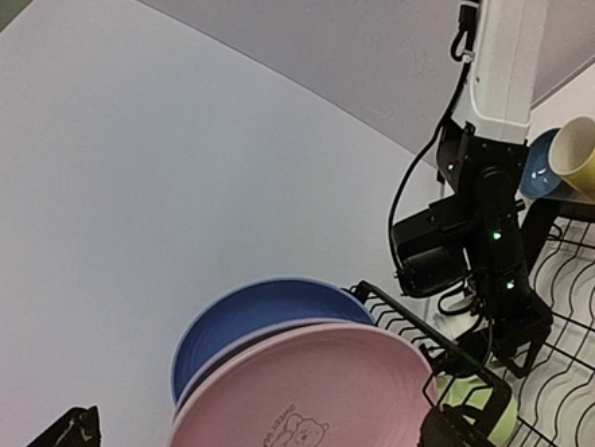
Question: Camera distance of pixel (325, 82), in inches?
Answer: 34.8 inches

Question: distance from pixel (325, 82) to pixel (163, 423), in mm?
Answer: 681 millimetres

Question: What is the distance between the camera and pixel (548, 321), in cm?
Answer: 39.7 centimetres

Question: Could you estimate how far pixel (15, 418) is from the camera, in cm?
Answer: 46.8 centimetres

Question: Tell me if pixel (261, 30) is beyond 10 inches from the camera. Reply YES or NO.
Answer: YES

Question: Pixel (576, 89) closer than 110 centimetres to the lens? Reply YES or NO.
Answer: YES

